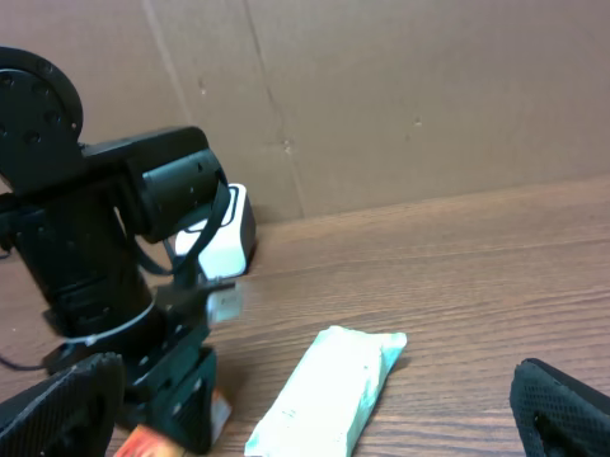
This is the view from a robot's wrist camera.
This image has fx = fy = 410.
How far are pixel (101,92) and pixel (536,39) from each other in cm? The 3D distance between pixel (101,92) and pixel (536,39) comes to 61.7 cm.
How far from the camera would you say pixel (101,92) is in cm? Pixel (101,92) lies at roughly 64.1 cm from the camera.
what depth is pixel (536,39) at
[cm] Relative to the camera, pixel (536,39) sits at a depth of 49.0 cm.
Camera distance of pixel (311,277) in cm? Pixel (311,277) lies at roughly 49.3 cm from the camera.
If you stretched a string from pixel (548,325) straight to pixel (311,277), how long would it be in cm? The direct distance between pixel (548,325) and pixel (311,277) works out to 25.1 cm.
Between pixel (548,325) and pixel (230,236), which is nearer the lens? Of pixel (230,236) and pixel (548,325), the lower depth value goes to pixel (548,325).
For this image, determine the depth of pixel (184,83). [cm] The z-distance from the camera to pixel (184,83) is 60.6 cm.
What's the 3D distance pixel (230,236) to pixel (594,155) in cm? Between pixel (230,236) and pixel (594,155), the distance is 49.2 cm.
